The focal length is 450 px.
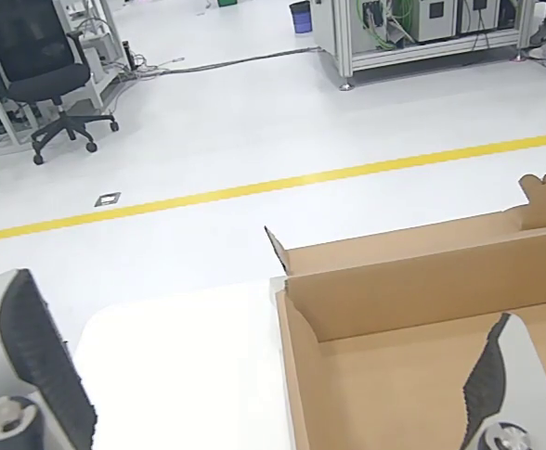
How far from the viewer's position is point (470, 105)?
2.573 meters

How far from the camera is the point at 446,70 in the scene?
9.989 ft

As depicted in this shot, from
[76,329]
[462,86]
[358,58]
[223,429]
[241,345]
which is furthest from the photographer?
[358,58]

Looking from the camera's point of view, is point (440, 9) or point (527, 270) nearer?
point (527, 270)

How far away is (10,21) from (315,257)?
123.84 inches

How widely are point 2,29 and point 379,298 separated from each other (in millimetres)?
3352

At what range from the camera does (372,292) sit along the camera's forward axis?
388 mm

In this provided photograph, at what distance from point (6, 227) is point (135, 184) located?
0.716 metres

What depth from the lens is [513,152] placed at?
6.879 ft

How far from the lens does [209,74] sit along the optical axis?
391.1 centimetres

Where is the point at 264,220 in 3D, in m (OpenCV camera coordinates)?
(-0.038, -0.017, 1.949)

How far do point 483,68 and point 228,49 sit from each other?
229.1cm

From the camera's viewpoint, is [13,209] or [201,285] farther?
[13,209]

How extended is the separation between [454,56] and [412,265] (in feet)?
10.899

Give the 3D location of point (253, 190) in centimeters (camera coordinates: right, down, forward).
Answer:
(-9.1, -16.1, 218.0)

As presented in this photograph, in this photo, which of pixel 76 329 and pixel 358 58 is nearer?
pixel 76 329

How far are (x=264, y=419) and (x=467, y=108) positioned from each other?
259.3 centimetres

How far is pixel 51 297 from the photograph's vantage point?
174.5 cm

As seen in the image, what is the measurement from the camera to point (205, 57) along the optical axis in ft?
13.946

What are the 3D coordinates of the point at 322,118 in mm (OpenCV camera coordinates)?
(293, -624, 2747)

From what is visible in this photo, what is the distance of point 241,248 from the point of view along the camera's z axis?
181.5cm

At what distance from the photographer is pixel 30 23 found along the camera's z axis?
9.580ft

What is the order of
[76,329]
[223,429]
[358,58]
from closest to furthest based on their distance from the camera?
[223,429] < [76,329] < [358,58]
